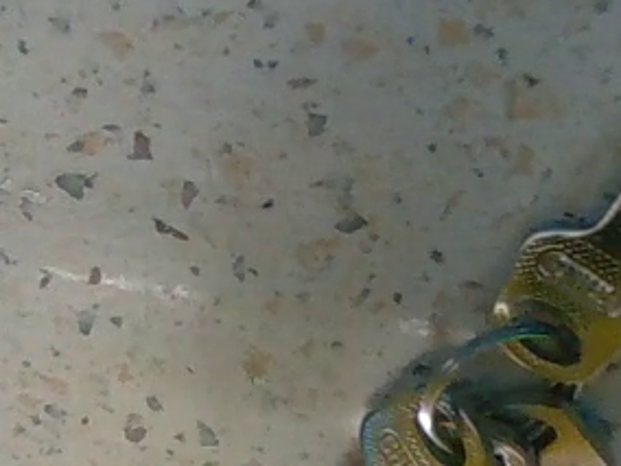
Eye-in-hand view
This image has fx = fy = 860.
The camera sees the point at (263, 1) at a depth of 8.4 cm.
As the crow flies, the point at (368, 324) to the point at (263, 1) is 3.7 cm.
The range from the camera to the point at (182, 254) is 9.8 cm.
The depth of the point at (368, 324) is 9.7 cm.
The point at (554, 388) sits 9.5 cm from the camera.
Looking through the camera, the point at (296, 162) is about 9.0 cm away.
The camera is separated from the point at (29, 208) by 10.0 cm.
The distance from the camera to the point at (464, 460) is 9.8 cm.
